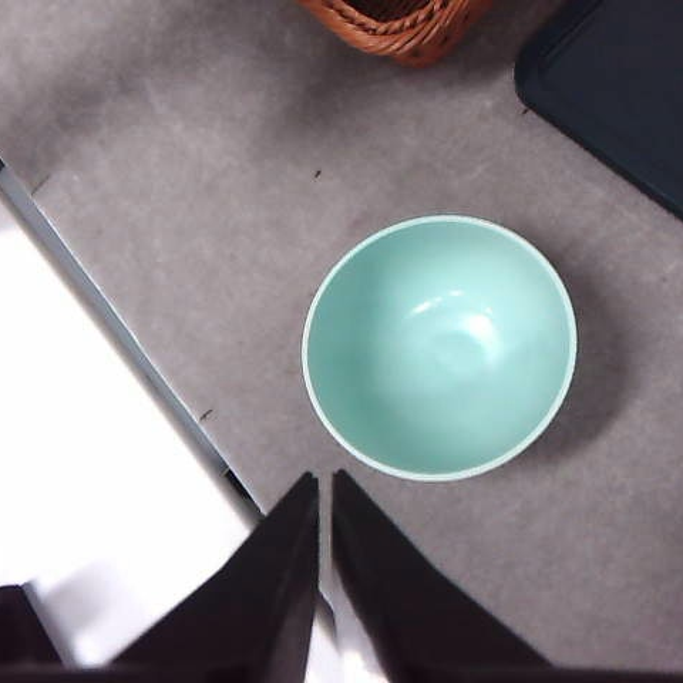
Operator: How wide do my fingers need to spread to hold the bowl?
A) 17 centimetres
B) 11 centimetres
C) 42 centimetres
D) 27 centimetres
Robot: B)
